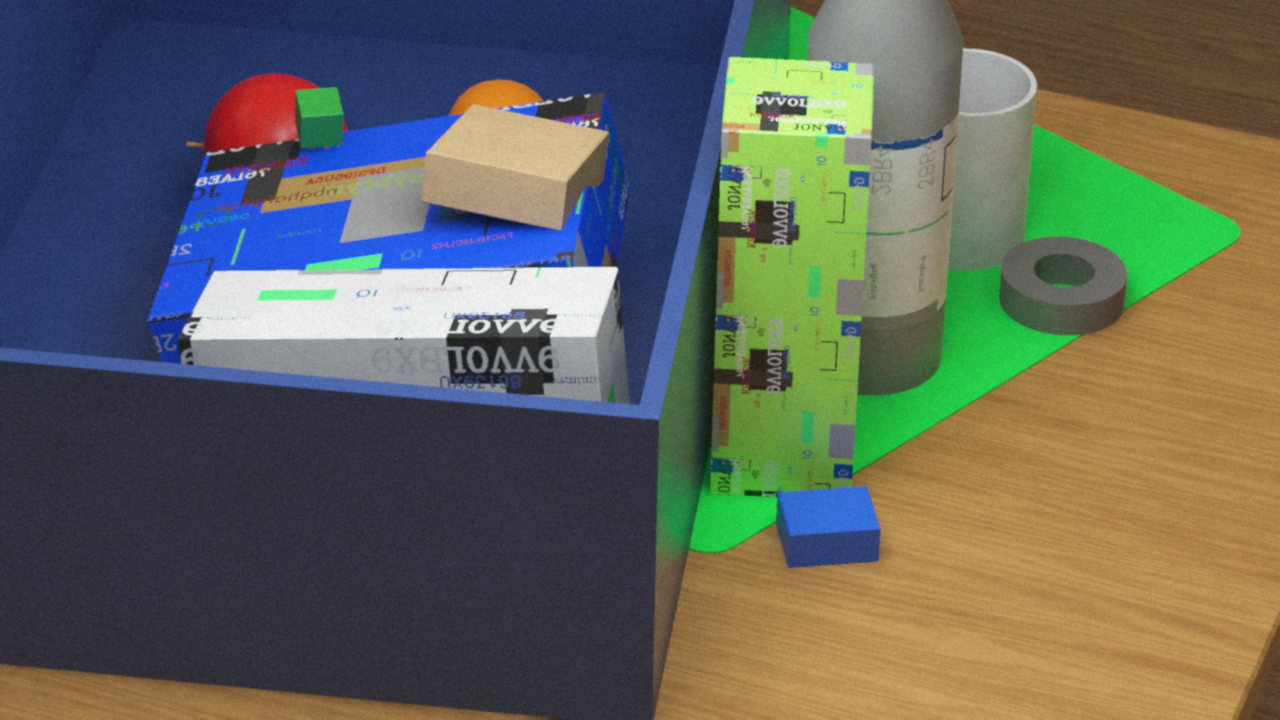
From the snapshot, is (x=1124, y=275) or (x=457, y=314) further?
(x=1124, y=275)

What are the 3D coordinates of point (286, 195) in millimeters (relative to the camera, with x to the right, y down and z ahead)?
(-177, -82, 2043)

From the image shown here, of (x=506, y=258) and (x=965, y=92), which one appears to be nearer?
(x=506, y=258)

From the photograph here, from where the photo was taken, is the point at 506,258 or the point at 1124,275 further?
the point at 1124,275

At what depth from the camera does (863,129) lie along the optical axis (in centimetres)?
188.3

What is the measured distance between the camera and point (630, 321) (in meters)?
2.117

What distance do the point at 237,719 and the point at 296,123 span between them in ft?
1.191

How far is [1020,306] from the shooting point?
83.49 inches

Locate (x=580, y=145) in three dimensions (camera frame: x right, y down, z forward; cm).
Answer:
(-2.9, -10.4, 198.5)

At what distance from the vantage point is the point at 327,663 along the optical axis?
185.3 cm

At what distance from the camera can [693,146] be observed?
226.2 centimetres

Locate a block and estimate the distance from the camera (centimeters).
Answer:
(828, 527), 194.4 centimeters

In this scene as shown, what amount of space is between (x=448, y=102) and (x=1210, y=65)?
1.829 m

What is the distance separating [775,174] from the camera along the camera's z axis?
6.208 feet

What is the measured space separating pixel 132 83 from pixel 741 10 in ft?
1.397

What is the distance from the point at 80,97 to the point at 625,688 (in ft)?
2.050

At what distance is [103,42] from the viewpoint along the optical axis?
234.4 cm

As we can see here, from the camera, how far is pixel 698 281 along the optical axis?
6.181ft
